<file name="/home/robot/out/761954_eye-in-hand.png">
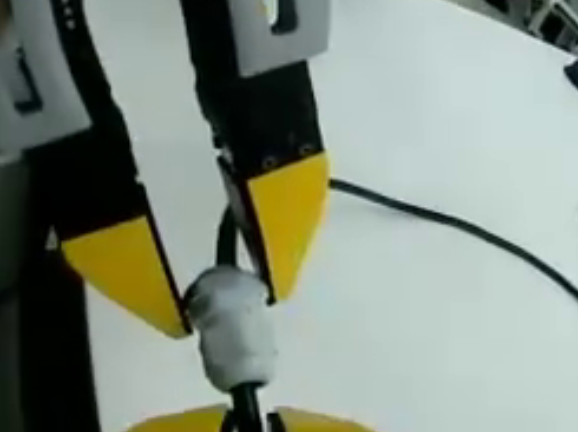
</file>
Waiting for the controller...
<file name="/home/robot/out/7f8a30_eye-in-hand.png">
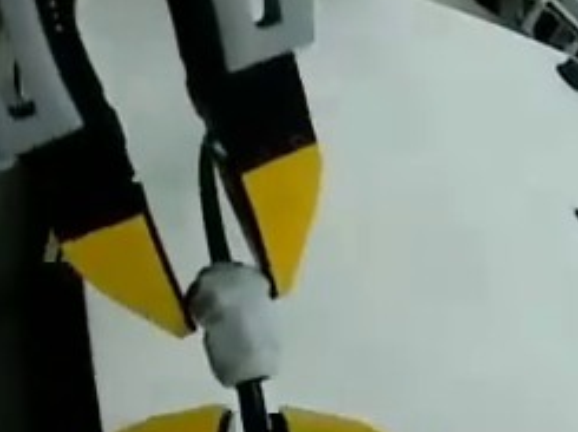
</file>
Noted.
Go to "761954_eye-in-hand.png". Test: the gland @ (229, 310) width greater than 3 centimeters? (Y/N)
N
